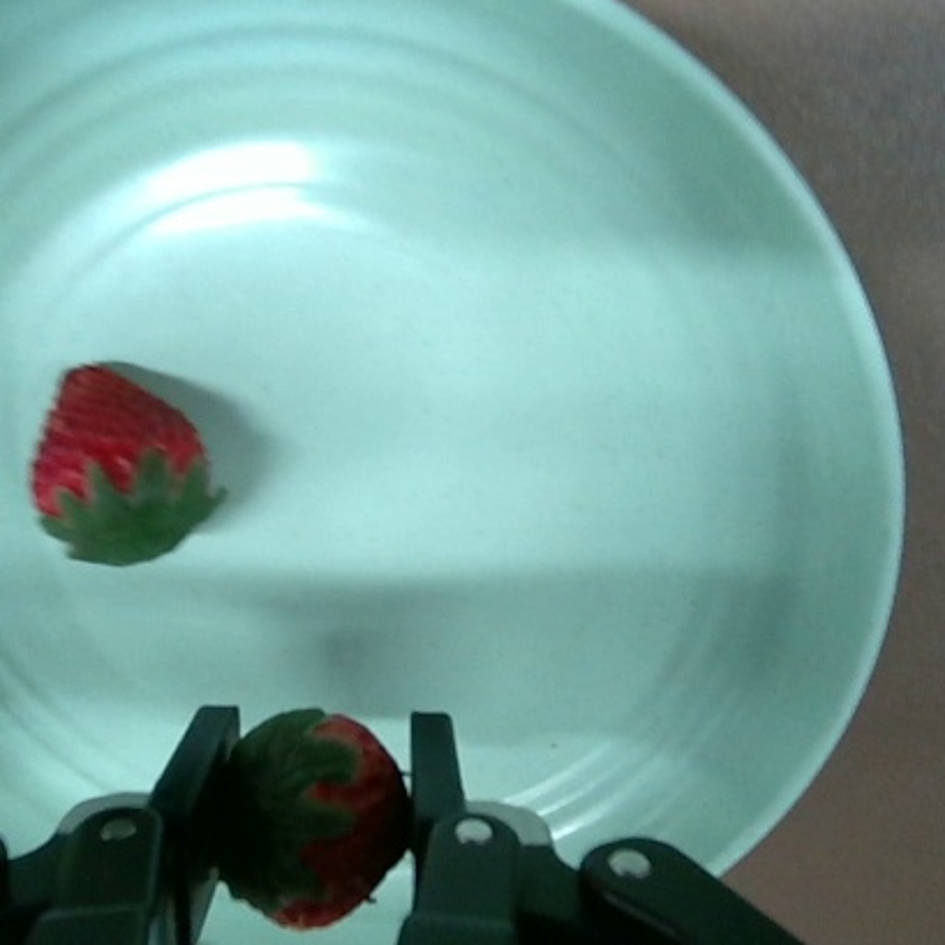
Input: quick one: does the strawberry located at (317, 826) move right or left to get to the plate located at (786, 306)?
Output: right
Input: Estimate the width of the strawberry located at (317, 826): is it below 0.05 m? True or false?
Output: True.
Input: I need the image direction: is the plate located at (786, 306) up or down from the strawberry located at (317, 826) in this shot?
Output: up
